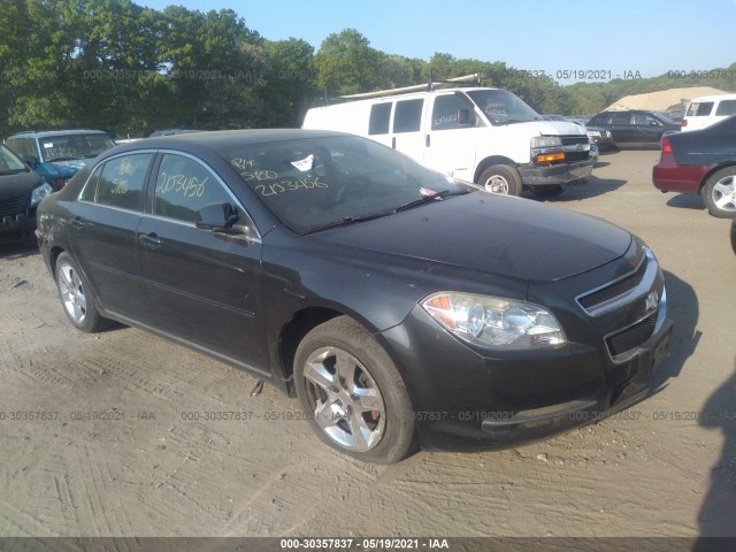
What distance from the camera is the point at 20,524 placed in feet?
9.44

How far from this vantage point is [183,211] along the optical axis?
12.5ft

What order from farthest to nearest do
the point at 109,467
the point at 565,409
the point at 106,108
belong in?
the point at 106,108 > the point at 109,467 > the point at 565,409

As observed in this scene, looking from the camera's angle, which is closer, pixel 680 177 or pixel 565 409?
pixel 565 409

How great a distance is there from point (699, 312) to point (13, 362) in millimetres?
5452

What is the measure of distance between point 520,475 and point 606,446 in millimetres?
511

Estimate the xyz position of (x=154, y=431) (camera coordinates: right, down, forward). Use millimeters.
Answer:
(-1292, 944, 3611)

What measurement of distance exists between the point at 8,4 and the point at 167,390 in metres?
34.0

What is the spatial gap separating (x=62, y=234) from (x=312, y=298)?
3057 millimetres

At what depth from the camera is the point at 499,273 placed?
9.02 feet

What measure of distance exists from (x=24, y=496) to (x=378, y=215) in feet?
7.96

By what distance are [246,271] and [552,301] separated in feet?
5.43

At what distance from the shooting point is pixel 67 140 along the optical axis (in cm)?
1181

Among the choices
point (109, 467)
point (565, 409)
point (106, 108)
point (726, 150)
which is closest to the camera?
point (565, 409)

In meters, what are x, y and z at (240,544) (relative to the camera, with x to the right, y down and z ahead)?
(-0.56, 1.19, 2.63)

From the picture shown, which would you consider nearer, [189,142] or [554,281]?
[554,281]

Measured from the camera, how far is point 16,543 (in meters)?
2.75

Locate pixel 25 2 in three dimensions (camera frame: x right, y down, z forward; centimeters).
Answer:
(-1810, -1445, 3155)

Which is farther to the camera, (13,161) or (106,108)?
(106,108)

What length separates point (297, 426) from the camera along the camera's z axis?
3.56 m

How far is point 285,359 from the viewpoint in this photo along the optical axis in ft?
11.0

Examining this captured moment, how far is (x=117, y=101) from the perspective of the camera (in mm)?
32594

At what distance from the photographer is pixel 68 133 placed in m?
11.9
